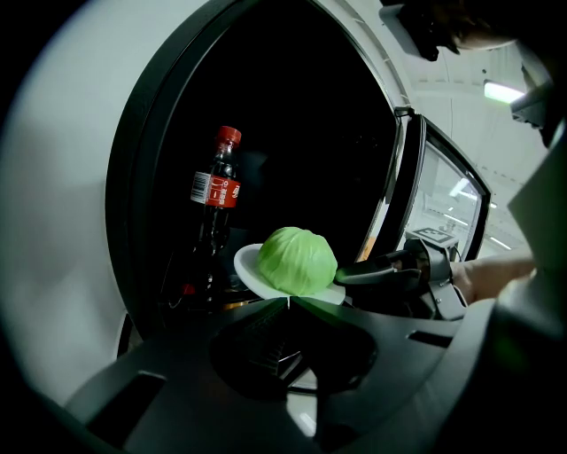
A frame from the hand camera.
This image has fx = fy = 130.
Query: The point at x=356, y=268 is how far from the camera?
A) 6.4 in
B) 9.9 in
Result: A
